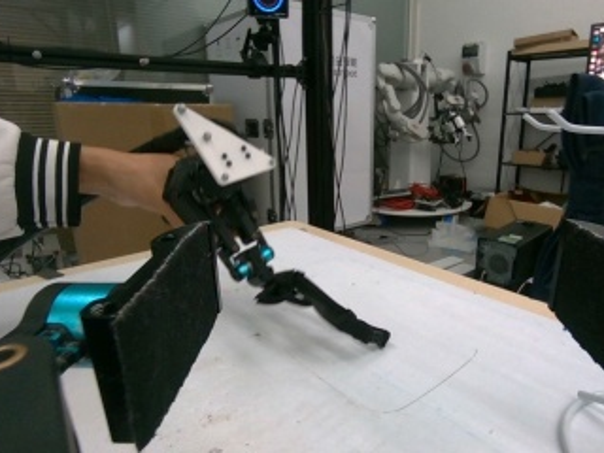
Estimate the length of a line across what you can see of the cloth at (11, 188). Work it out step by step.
True size ≈ 9.7 cm
Opposite edges: (11, 123), (11, 236)
Size in pixels = 236 - 123 = 113 px
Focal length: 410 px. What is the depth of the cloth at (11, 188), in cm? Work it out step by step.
Distance from the camera = focal length * true size / size in pixels = 410 * 9.7 / 113 = 35.2 cm
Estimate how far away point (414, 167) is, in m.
3.258
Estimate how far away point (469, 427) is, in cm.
28.6
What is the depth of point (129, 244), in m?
1.915
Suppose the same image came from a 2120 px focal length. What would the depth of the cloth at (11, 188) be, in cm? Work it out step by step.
Distance from the camera = focal length * true size / size in pixels = 2120 * 9.7 / 113 = 182.0 cm
